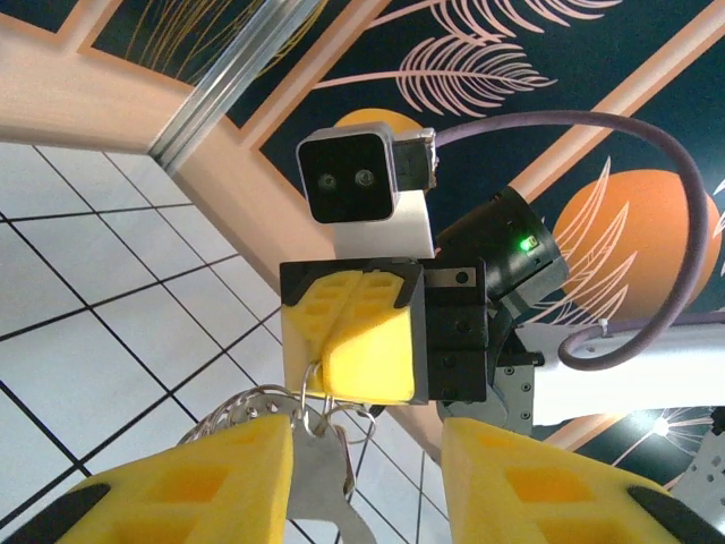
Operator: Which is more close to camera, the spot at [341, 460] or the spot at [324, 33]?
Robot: the spot at [341, 460]
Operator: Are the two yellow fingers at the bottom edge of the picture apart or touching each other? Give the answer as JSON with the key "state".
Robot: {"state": "apart"}
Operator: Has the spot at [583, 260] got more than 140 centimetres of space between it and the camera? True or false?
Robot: false
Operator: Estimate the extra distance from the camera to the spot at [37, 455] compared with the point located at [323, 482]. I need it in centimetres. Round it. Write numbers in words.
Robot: thirteen centimetres
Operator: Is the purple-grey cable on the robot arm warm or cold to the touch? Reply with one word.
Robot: Unknown
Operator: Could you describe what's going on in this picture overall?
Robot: A robot arm with a yellow-fingered gripper reaches in from the right, with shiny metal rings and a flat grey metal piece at its fingertips. Two more yellow fingers, belonging to the gripper carrying this camera, come up from the bottom edge. Behind them are white tiles with dark lines and a dark patterned backdrop with leaves and orange circles.
